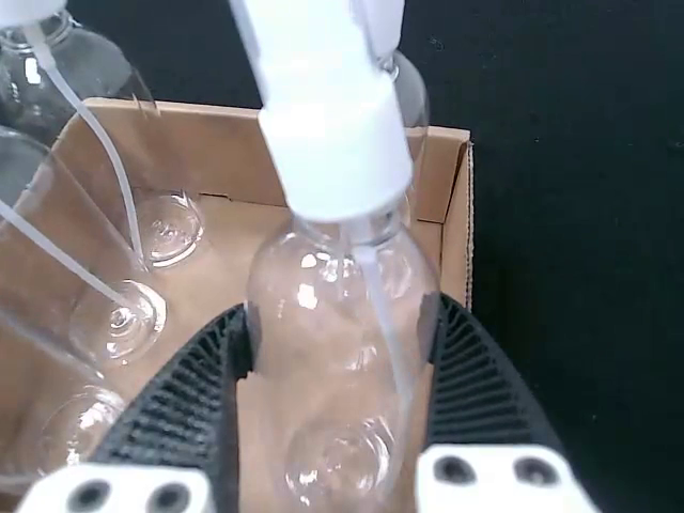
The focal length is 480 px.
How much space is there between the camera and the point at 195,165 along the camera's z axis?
0.713 ft

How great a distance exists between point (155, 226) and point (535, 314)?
0.17 meters

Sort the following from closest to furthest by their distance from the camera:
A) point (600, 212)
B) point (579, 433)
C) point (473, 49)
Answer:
point (579, 433) → point (600, 212) → point (473, 49)

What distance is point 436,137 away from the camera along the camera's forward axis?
0.18m

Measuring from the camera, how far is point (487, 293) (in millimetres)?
196

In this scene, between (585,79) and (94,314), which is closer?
(94,314)

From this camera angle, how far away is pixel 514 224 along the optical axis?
0.21 metres

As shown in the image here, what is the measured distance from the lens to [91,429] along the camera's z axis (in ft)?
0.58

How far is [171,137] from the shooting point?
0.673ft

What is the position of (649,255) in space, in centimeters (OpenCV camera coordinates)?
(12.9, 0.2, 20.0)

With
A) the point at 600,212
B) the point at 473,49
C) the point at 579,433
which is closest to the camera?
the point at 579,433

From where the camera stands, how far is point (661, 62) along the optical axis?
26.2 cm

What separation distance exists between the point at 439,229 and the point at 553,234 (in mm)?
48

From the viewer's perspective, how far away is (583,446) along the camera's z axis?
0.537 ft

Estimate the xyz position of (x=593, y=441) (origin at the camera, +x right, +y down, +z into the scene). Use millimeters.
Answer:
(87, 64, 164)

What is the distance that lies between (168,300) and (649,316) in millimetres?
191

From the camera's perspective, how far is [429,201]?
0.21m

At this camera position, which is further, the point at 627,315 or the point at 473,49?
the point at 473,49

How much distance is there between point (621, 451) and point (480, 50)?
21.5cm

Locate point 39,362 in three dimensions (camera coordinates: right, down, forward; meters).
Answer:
(-0.113, 0.042, 0.185)

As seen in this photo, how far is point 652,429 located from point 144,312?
0.19 metres

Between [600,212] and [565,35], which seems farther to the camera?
[565,35]

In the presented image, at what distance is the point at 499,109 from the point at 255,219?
0.14 meters
